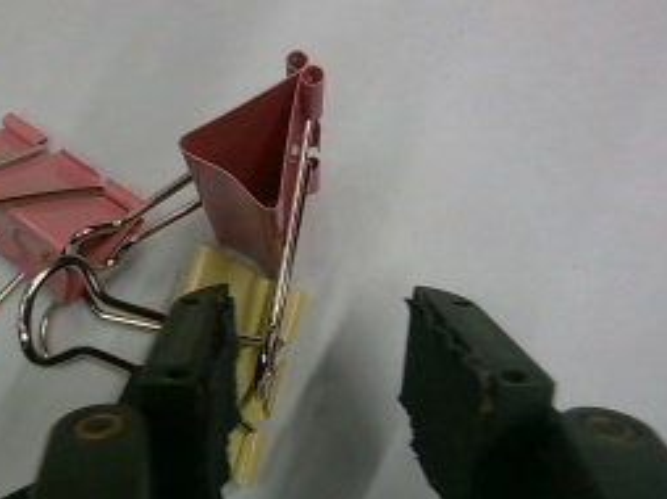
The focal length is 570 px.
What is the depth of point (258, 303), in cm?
11.4
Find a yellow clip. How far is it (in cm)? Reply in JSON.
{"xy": [211, 269], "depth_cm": 10.8}
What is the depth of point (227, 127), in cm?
9.4
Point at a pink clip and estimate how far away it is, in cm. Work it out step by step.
Location: (242, 151)
Edges: (188, 134), (298, 168)
Apparent size = √((298 - 188)² + (168 - 134)²) = 115 px
Real size ≈ 1.9 cm
Distance = focal length × real size / apparent size = 570 × 1.9 / 115 = 9.4 cm
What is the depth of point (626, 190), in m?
0.129
